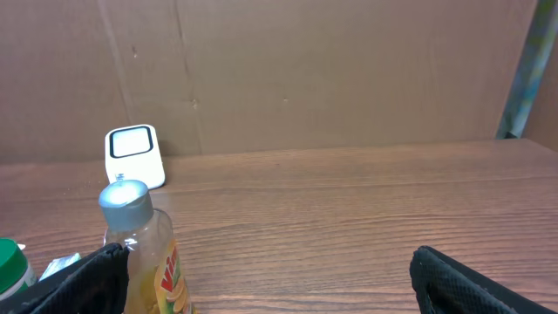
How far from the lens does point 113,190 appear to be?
0.619 feet

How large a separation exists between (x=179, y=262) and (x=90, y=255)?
0.163m

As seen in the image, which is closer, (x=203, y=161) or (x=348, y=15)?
(x=348, y=15)

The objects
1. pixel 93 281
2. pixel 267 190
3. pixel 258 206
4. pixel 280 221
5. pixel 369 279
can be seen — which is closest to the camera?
pixel 93 281

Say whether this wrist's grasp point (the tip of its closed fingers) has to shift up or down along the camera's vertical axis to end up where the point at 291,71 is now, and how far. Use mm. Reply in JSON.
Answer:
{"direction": "up", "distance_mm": 203}

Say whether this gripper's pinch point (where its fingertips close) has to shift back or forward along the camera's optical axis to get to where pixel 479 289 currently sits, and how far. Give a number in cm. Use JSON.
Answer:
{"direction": "back", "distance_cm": 3.0}

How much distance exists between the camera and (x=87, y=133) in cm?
62.5

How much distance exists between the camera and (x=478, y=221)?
1.261ft

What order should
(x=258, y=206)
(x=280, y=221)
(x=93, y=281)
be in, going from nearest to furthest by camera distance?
1. (x=93, y=281)
2. (x=280, y=221)
3. (x=258, y=206)

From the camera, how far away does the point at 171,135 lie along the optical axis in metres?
0.626

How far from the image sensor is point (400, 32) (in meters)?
0.533

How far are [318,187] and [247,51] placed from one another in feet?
0.966

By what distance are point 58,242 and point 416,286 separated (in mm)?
468

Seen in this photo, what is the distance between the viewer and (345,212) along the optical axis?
1.372ft

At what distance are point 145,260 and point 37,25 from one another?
0.585 meters

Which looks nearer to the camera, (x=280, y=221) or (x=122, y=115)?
(x=280, y=221)

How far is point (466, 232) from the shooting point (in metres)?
0.366

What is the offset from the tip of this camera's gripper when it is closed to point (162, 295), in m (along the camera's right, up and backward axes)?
(-0.085, -0.070, -0.115)

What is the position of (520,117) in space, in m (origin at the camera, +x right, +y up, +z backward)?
(0.528, 0.083, -0.605)

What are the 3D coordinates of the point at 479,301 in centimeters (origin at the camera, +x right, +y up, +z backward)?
(4.6, -3.3, -6.4)

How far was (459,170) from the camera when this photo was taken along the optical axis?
515 mm

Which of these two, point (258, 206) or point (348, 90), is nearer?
point (258, 206)

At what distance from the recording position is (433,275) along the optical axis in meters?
0.081

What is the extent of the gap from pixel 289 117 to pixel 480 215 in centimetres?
37.5

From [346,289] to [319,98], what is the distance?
0.390m

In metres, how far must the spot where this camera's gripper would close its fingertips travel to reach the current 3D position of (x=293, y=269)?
0.252

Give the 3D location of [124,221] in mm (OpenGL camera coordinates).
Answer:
(-100, -43, -185)
